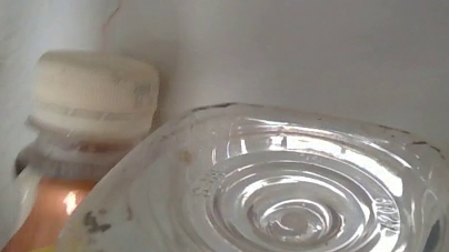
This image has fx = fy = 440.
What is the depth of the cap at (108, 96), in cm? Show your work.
True size ≈ 3.2 cm
Opposite edges: (34, 86), (156, 104)
Size in the image = sqrt((156 - 34)^2 + (104 - 86)^2) = 123 px
Depth = focal length * true size / size in the image = 440 * 3.2 / 123 = 11.4 cm
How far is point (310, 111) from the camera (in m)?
0.119
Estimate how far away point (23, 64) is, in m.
0.151
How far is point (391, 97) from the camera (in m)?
0.111
